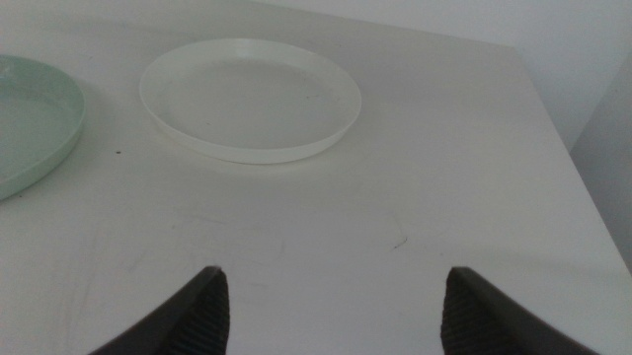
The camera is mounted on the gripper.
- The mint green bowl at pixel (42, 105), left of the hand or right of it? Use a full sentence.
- To grasp the mint green bowl, the jaws have to slide left.
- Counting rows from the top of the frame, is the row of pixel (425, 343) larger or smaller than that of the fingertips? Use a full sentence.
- The row number is larger for pixel (425, 343).
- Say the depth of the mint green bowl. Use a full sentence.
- The mint green bowl appears at a camera distance of 358 millimeters.
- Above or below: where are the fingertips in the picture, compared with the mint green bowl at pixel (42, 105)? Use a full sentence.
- The fingertips appear below the mint green bowl at pixel (42, 105) in the picture.
